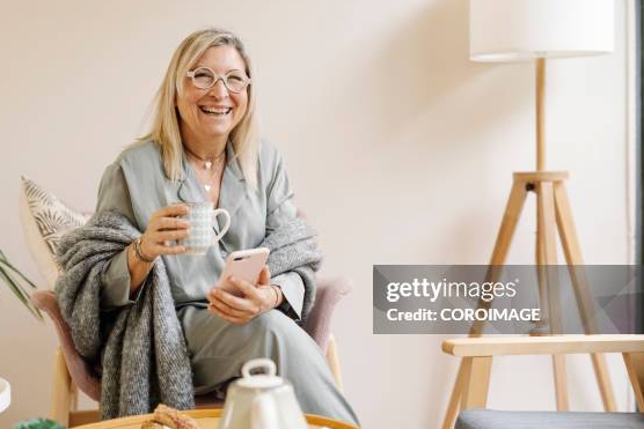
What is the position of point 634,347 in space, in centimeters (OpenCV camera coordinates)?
(69, 29, 210)

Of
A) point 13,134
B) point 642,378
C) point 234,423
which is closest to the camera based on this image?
point 234,423

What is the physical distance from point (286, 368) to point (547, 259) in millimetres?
1279

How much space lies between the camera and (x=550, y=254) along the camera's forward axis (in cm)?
312

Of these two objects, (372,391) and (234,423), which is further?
(372,391)

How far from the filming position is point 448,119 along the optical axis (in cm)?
333

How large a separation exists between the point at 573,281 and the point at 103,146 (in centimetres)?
162

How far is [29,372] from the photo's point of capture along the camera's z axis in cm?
314

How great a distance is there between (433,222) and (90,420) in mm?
1409

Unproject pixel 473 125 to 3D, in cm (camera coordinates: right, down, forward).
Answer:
(53, -31, 335)

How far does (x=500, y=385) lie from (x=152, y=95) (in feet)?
5.30

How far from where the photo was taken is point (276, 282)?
7.68 feet

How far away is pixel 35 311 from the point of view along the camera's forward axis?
10.1ft

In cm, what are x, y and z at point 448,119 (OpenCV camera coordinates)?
(44, -33, 333)

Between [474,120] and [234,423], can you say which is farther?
[474,120]

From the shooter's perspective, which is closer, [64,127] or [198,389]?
[198,389]

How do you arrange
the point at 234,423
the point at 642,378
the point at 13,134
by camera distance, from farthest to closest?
the point at 13,134 > the point at 642,378 > the point at 234,423

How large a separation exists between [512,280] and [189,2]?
150cm

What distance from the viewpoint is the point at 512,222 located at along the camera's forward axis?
3.17 m

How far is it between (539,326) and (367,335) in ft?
1.98

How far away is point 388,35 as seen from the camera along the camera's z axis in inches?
129

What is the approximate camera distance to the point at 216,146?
2.50m

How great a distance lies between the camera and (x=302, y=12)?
126 inches
